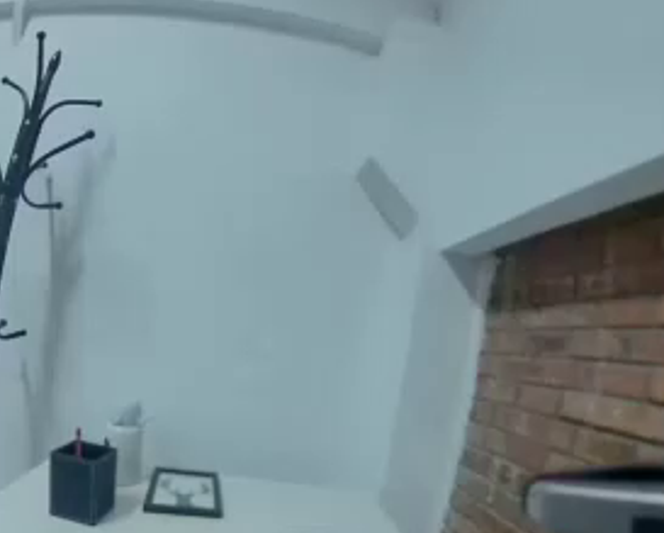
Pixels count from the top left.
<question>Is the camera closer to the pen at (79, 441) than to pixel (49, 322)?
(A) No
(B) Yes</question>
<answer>(B)</answer>
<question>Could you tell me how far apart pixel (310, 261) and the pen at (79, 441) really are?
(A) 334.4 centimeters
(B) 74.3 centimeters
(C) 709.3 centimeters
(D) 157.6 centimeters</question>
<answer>(B)</answer>
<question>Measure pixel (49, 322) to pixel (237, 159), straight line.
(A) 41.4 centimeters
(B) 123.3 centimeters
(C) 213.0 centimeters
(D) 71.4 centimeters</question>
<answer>(D)</answer>
